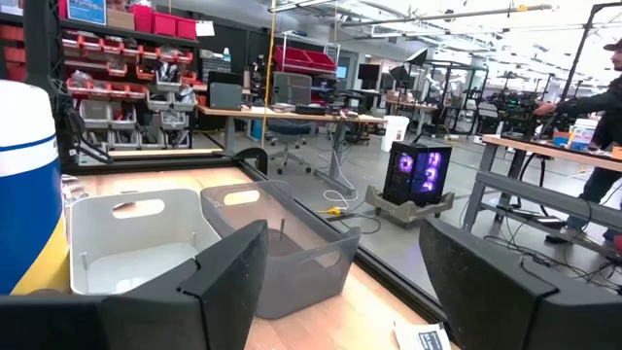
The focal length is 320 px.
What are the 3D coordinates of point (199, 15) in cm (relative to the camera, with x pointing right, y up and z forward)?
(-136.7, 196.1, 380.1)

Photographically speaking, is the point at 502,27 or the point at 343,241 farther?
the point at 502,27

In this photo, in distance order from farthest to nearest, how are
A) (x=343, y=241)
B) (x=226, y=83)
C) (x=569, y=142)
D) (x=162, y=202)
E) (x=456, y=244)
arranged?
1. (x=226, y=83)
2. (x=569, y=142)
3. (x=162, y=202)
4. (x=343, y=241)
5. (x=456, y=244)

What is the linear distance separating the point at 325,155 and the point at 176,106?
2.19 meters

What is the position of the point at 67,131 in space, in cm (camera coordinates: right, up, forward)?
(-46.7, 8.5, 59.5)

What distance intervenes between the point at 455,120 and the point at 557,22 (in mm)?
1651

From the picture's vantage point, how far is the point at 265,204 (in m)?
0.51

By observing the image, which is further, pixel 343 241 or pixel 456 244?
pixel 343 241

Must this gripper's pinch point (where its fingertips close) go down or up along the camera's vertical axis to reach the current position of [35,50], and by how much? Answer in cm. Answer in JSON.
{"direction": "up", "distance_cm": 24.0}

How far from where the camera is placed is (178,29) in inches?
68.96

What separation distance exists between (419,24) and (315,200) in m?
3.62

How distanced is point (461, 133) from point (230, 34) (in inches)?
133.28

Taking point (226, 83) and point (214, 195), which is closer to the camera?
point (214, 195)

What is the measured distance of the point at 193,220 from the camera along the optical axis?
435 mm

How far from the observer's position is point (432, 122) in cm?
458.1

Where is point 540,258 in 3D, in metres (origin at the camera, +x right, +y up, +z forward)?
(1.507, -0.539, 2.050)

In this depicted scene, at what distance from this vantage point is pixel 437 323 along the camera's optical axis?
354 mm

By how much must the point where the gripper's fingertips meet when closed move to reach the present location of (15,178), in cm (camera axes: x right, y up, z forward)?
(-20.0, 1.7, 8.9)

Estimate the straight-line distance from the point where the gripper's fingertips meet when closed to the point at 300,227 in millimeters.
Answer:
385

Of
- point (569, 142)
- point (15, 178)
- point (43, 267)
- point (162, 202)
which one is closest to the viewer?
point (15, 178)

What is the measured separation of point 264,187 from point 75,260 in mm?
254

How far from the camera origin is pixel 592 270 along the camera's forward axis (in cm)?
196.4

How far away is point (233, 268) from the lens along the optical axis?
72 millimetres

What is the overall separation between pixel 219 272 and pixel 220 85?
2.23 meters

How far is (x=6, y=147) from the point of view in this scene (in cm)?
19.2

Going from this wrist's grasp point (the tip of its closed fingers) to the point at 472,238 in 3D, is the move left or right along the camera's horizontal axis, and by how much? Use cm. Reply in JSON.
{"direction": "right", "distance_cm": 3.3}

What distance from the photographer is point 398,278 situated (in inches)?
16.41
